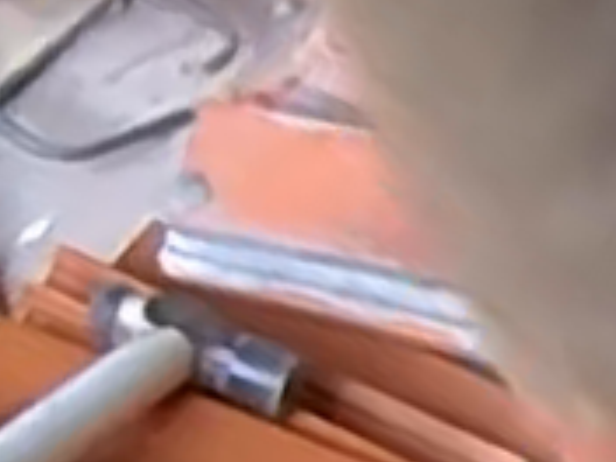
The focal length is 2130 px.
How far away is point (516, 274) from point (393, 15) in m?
0.065

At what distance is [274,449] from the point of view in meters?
0.826

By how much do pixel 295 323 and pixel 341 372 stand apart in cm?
3.9

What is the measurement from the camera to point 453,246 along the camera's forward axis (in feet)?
1.367

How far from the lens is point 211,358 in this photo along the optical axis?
835 mm

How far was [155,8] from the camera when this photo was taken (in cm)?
107.5

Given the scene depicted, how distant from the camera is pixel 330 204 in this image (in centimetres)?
91.9

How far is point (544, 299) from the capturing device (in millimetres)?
425

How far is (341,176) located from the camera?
92.0cm

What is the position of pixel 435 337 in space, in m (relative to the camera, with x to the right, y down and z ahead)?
(0.054, 0.045, 0.900)

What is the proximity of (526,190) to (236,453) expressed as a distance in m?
0.424

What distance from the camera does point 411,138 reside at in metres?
0.403

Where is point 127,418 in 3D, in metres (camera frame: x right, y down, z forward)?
(-0.068, 0.070, 0.804)

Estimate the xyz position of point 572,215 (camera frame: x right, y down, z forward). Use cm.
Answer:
(5.2, -0.3, 41.9)

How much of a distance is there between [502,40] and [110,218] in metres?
0.607

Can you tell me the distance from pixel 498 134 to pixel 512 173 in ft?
0.033

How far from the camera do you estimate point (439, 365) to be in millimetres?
887
